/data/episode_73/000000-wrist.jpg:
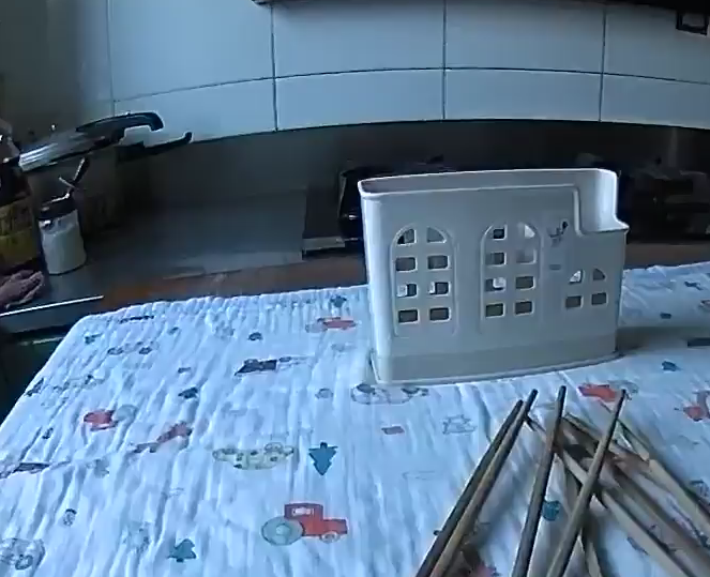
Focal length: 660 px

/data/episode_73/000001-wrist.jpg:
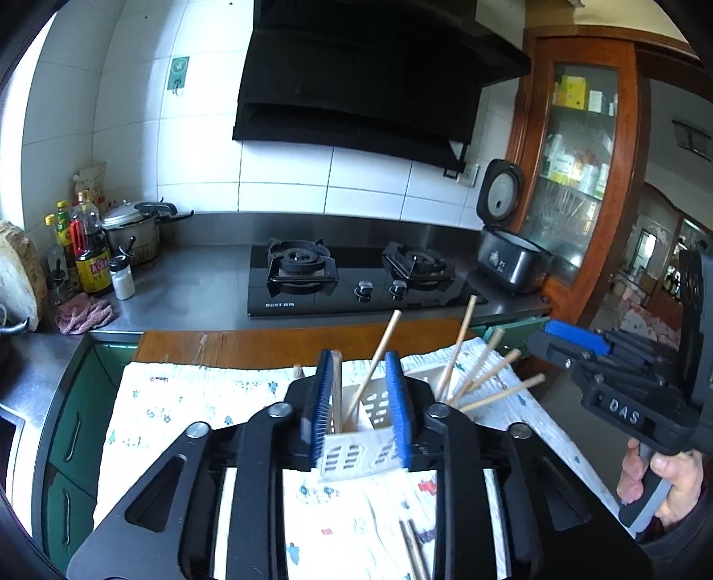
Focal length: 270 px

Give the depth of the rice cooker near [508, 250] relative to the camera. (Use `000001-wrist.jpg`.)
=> That's 3.1 feet.
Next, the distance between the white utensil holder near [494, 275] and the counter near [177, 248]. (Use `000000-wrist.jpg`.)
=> I'd say 2.1 feet.
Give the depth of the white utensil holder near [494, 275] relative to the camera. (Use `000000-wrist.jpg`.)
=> Its depth is about 1.5 feet.
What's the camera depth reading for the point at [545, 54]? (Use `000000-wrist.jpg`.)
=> The point at [545, 54] sits about 4.1 feet away.
